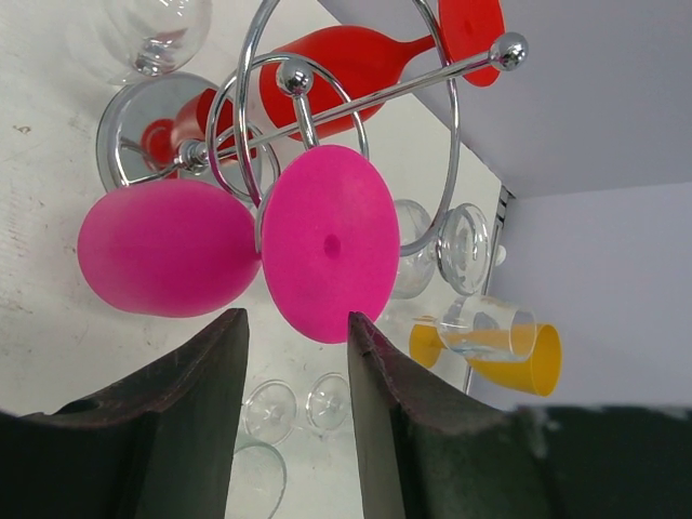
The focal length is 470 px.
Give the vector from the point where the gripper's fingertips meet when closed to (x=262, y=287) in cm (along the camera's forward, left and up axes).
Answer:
(32.0, 6.9, -0.9)

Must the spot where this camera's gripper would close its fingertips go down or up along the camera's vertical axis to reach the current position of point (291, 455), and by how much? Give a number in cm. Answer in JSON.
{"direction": "down", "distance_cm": 19.1}

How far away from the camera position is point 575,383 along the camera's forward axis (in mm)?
711

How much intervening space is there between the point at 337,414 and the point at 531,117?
1.534 feet

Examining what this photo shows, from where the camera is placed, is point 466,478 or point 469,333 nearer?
point 466,478

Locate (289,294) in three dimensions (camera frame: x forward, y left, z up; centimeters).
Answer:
(16.1, 2.0, -1.2)

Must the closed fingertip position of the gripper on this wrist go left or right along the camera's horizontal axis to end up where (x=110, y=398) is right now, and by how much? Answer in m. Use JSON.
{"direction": "left", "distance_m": 0.023}

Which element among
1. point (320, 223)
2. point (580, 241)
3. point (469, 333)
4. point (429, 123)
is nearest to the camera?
point (320, 223)

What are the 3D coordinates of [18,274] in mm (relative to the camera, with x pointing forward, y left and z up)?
(317, 235, -10)

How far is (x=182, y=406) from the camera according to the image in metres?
0.07

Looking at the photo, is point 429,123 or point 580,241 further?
point 580,241

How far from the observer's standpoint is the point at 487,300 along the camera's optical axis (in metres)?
0.50

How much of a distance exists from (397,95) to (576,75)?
1.425ft

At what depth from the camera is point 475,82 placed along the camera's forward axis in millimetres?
287

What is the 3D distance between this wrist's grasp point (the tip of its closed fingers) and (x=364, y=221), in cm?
6.1

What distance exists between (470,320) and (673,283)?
0.37 metres

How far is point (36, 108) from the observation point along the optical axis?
12.80 inches

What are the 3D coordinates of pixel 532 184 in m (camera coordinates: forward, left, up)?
(0.824, -0.318, 0.128)

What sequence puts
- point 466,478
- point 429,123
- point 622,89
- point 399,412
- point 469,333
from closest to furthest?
point 466,478 → point 399,412 → point 469,333 → point 622,89 → point 429,123

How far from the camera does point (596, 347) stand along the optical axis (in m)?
0.71

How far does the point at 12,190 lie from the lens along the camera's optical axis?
31.5cm

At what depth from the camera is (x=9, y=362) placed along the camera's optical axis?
0.31 m

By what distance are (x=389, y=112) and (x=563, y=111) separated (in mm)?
228

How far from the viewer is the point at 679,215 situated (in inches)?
27.71

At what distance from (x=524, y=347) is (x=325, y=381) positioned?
0.21m

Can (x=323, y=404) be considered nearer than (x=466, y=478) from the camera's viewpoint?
No

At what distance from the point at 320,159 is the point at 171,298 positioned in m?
0.11
